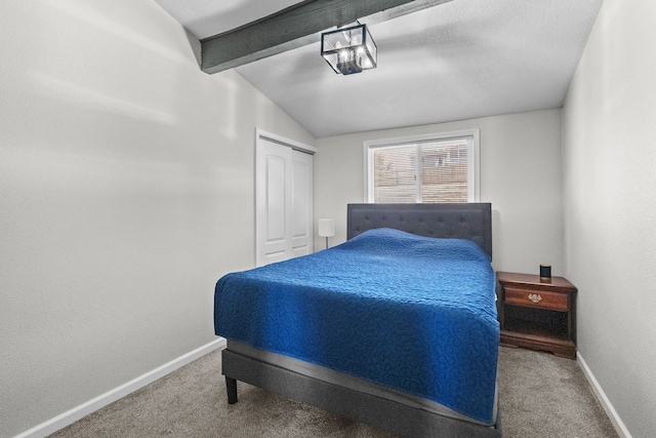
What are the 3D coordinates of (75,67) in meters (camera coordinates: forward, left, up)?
(1.82, 1.51, 0.91)

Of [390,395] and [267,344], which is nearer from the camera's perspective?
[390,395]

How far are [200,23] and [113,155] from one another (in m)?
1.28

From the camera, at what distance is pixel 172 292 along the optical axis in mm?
2395

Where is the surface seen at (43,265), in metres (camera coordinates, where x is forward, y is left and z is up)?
(1.69, 1.58, -0.26)

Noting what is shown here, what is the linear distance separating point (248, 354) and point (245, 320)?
20cm

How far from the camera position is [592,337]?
6.64 ft

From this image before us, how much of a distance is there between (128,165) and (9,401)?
1.43 meters

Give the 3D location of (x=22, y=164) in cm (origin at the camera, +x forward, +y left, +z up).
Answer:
(160, 161, 29)

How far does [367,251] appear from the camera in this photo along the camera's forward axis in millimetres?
2947

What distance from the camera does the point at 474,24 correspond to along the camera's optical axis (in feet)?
6.97

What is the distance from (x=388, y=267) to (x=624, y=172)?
138 centimetres

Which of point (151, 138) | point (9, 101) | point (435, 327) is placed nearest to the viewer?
point (435, 327)

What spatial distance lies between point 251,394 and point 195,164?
182cm

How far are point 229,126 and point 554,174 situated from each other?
125 inches

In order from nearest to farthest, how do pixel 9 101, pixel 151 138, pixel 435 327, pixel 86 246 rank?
1. pixel 435 327
2. pixel 9 101
3. pixel 86 246
4. pixel 151 138

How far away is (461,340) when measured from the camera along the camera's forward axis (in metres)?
1.18

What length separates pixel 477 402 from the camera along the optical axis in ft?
3.73

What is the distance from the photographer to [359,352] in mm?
1390

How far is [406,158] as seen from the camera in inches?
146

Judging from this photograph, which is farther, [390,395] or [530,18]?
[530,18]

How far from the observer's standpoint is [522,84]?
2701 millimetres

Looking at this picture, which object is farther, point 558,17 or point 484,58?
point 484,58
